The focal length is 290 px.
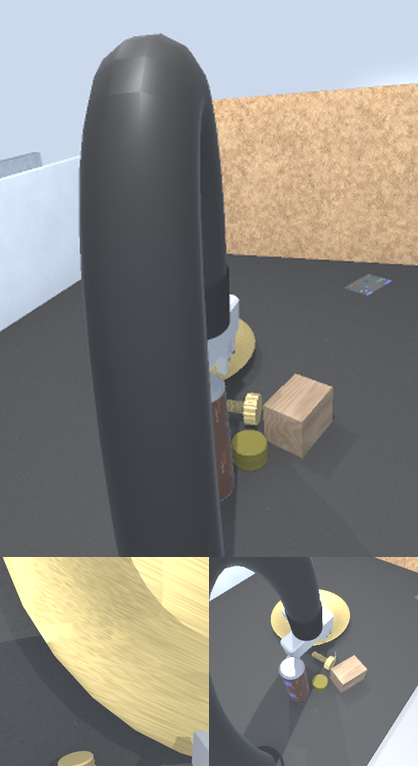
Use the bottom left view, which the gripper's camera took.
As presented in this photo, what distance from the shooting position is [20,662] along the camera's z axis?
13.7 centimetres

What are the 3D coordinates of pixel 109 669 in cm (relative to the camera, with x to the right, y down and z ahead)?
(0.2, 0.3, 12.4)

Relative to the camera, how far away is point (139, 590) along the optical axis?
14.0 centimetres

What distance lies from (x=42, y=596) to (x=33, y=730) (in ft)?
0.21

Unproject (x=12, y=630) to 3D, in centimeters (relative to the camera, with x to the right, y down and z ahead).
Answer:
(-4.3, -1.4, 13.6)

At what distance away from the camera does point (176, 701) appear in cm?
13.2

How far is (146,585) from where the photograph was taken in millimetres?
141

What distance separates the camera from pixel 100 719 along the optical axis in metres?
0.14

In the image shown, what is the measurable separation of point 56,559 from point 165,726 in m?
0.08

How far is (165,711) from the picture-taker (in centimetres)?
12.8

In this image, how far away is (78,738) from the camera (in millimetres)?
143

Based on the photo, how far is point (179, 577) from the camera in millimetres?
144

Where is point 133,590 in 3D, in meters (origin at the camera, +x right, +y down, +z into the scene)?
(0.014, -0.033, 0.138)

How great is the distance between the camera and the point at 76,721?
14.2 centimetres
